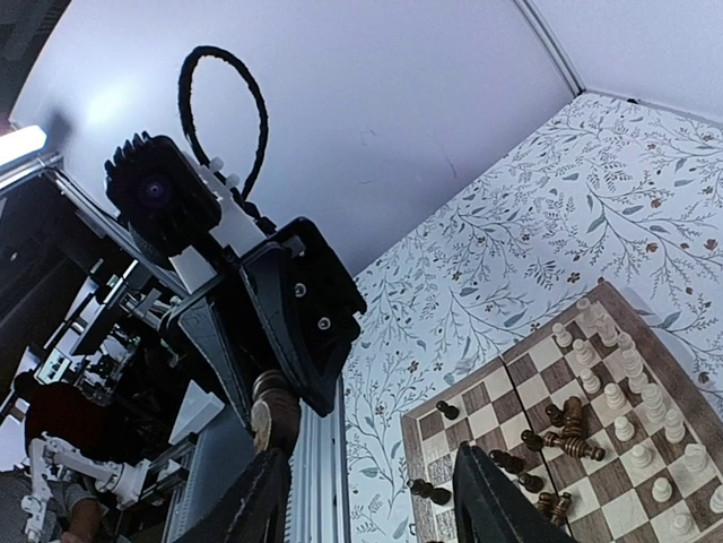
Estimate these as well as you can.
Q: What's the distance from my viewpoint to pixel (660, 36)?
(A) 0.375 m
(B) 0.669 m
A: A
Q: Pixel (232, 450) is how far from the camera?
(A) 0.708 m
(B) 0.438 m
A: A
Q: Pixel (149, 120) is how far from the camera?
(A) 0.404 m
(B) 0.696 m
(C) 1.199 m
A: B
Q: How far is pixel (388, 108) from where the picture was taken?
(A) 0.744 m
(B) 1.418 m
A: A
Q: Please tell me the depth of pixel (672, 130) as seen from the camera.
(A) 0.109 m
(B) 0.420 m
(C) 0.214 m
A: B
